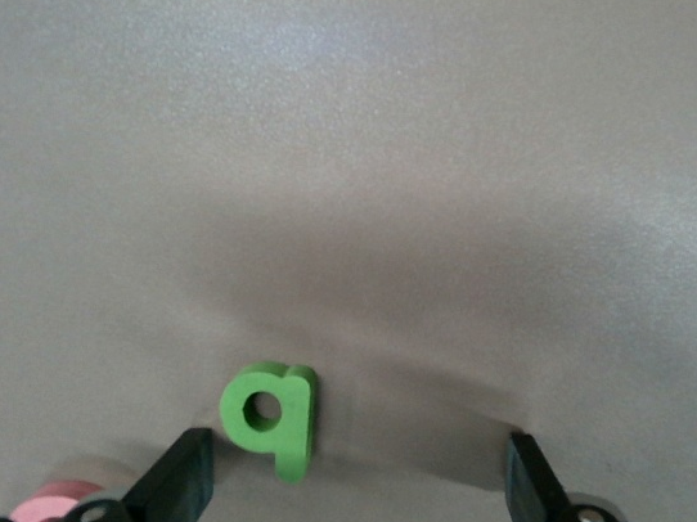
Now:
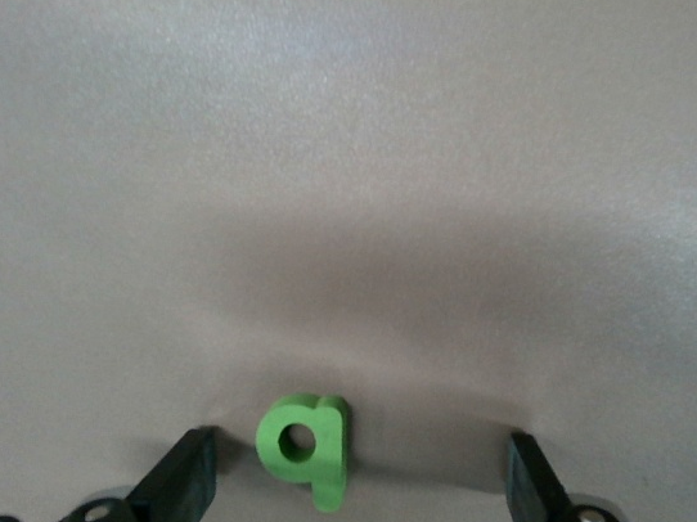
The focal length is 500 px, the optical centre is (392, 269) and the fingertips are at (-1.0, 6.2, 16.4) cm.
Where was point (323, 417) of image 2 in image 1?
[291, 387]
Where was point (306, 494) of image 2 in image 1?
[268, 464]
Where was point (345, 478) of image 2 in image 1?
[310, 451]
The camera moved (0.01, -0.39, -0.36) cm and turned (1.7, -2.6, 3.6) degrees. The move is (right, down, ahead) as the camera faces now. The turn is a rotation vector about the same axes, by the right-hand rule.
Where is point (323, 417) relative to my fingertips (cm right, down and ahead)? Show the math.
In image 1: (291, 387)
Lens distortion: small
Corrected for the turn = (291, 387) rotated by (-1.7, 2.6, -3.6) degrees = (322, 407)
Shift in y = 407 - 417 = -10 px
Pixels from centre = 407 - 269 = 138 px
Depth = (focal length · move down - pixels from centre · move ahead) / shift = (500 · (-0.39) - 138 · (-0.36)) / (-10) = (-195 - (-49.68)) / (-10) = -145.32 / (-10) = 14.5 cm
Right of the camera = (x - centre x) · depth / focal length = (323 - 392) · 14.5 / 500 = -2.0 cm
Down from the camera = (y - centre y) · depth / focal length = (417 - 269) · 14.5 / 500 = 4.3 cm
From the fingertips = (right, down, depth) - fingertips = (-2.0, 4.3, 14.5) - (-1.0, 6.2, 16.4) = (-1.0, -1.9, -1.9) cm
Is that point where the fingertips would close? no
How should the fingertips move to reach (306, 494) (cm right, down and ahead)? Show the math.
In image 1: (268, 464)
Lens distortion: small
Corrected for the turn = (268, 464) rotated by (-1.7, 2.6, -3.6) degrees = (303, 486)
Shift in y = 486 - 494 = -8 px, too small to triangulate
Depth by eye ≈ 14.9 cm
Right of the camera = (x - centre x) · depth / focal length = (306 - 392) · 14.9 / 500 = -2.6 cm
Down from the camera = (y - centre y) · depth / focal length = (494 - 269) · 14.9 / 500 = 6.7 cm
From the fingertips = (right, down, depth) - fingertips = (-2.6, 6.7, 14.9) - (-1.0, 6.2, 16.4) = (-1.6, 0.5, -1.5) cm
Is that point where the fingertips would close? yes
